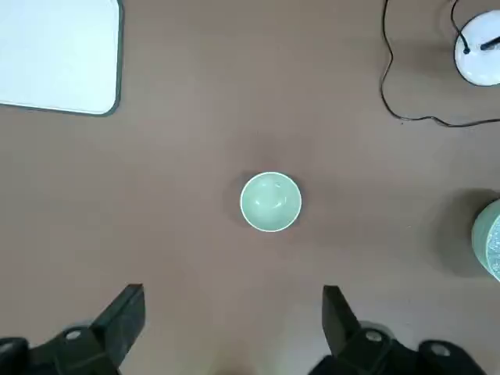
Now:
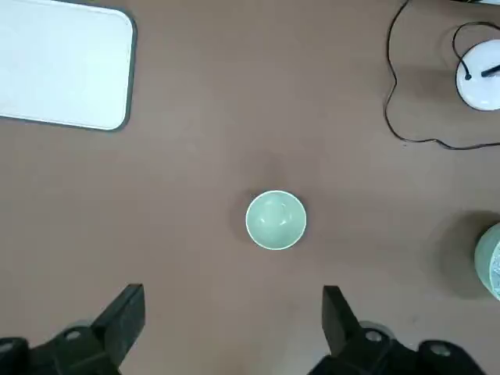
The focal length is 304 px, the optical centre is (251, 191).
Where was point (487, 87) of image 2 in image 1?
[486, 61]
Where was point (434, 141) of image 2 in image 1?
[432, 118]
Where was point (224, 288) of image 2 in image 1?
[221, 271]
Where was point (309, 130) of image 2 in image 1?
[303, 110]
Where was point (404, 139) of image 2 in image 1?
[400, 117]
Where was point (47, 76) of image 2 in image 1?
[33, 59]
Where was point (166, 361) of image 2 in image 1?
[165, 344]
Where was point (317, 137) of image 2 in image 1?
[311, 117]
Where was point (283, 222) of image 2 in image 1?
[279, 204]
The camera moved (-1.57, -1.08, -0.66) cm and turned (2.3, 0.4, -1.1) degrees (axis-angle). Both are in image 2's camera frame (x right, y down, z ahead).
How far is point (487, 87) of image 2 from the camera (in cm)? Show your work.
In image 1: (486, 61)
Lens distortion: small
Corrected for the turn = (486, 61) rotated by (-2.3, -0.4, 1.1) degrees = (481, 80)
Parallax in y = 80 - 87 = -7 px, too small to triangulate
Estimated depth: about 61.5 cm
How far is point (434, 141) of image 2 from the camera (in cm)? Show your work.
In image 1: (432, 118)
Lens distortion: small
Corrected for the turn = (432, 118) rotated by (-2.3, -0.4, 1.1) degrees = (429, 134)
Parallax in y = 134 - 141 = -7 px, too small to triangulate
Estimated depth: about 63.8 cm
